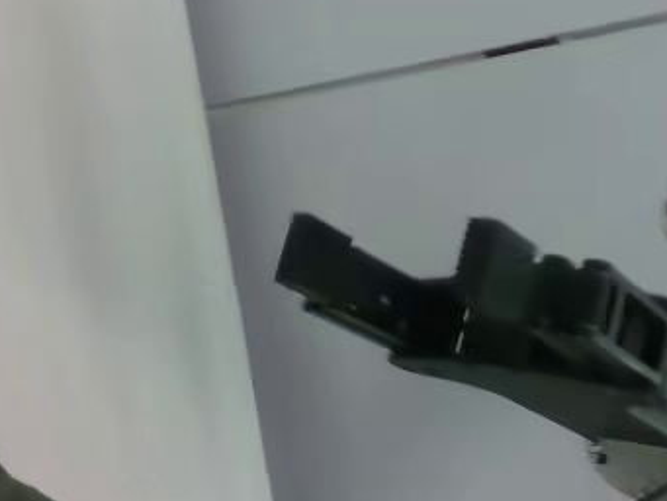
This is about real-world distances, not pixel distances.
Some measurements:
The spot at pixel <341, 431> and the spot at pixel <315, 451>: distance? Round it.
2 cm.
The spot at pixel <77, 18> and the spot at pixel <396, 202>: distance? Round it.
23 cm.
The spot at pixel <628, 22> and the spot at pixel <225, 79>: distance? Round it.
23 cm.
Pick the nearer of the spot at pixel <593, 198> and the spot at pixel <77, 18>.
The spot at pixel <77, 18>.
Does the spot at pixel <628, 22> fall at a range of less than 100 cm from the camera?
Yes.
